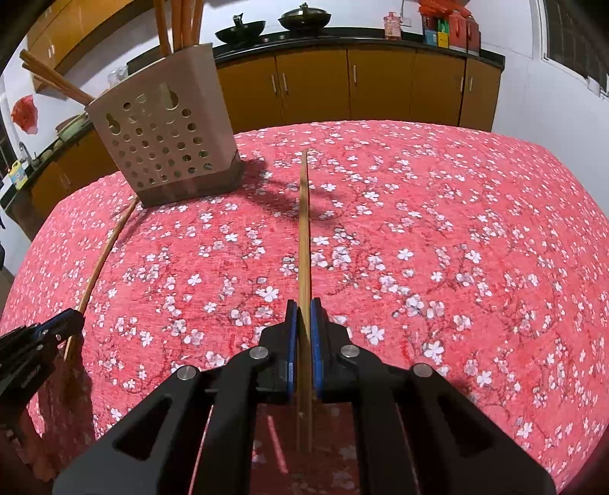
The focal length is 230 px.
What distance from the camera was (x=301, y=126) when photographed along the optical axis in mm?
303

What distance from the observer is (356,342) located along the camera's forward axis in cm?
11.5

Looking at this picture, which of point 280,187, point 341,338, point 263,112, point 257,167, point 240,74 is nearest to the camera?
point 341,338

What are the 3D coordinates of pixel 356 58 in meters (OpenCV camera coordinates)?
(0.277, -1.003, 0.927)

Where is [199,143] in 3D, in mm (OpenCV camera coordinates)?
(-92, -91, 178)

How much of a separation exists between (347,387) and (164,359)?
0.379 ft

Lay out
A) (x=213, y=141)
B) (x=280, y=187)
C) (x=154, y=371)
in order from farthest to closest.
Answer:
(x=280, y=187) > (x=213, y=141) > (x=154, y=371)

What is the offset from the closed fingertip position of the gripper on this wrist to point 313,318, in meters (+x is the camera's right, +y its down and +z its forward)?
(0.003, -0.005, -0.026)

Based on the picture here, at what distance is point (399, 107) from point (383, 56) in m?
0.343

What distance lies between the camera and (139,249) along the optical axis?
7.17 inches

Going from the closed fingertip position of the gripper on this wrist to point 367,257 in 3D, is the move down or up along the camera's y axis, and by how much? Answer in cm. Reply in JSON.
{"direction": "up", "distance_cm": 3.0}

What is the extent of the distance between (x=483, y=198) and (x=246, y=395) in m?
0.244

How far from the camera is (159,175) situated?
0.198 metres

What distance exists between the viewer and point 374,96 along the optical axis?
1105 mm

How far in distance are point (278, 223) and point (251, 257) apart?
37 mm

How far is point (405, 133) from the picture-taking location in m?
0.273

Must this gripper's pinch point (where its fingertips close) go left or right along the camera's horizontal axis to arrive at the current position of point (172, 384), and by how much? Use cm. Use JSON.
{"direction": "left", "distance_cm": 4.3}

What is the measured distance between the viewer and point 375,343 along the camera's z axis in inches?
4.49

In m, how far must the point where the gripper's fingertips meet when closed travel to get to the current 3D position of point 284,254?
0.047

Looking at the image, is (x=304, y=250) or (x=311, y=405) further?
(x=304, y=250)

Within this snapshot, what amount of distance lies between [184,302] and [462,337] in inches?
6.94

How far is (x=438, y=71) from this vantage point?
931mm

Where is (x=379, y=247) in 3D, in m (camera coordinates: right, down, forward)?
(0.051, 0.000, 0.155)

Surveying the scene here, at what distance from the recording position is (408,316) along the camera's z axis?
12.0 centimetres

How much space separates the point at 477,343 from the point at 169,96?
0.274 meters

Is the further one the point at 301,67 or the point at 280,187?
the point at 301,67

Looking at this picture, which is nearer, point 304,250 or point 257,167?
point 304,250
